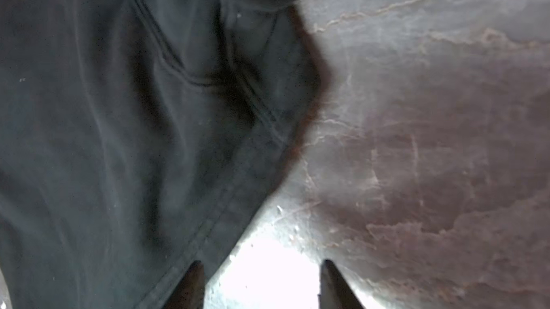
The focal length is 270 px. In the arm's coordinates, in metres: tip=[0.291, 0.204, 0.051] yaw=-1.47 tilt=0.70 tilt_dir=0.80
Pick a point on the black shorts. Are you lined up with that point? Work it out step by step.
Black shorts: at (84, 77)
Where the gripper would land, going straight down: (293, 241)
Error right in the picture ≈ -0.103 m
Error up in the picture ≈ 0.077 m
Picture right, in the arm's axes = (cos(yaw), sin(yaw)) = (cos(-1.47), sin(-1.47)) = (0.101, -0.995)
Picture up, in the arm's axes = (-sin(yaw), cos(yaw)) = (0.995, 0.101)
Move = error right × picture right + error up × picture up = -0.103 × (0.101, -0.995) + 0.077 × (0.995, 0.101) = (0.066, 0.110) m
Goal = tip + move = (0.291, 0.204) + (0.066, 0.110) = (0.357, 0.314) m
Distance to move = √(0.066² + 0.110²) = 0.128 m
Lined up (within 0.02 m)? 0.128 ≥ 0.02, so no
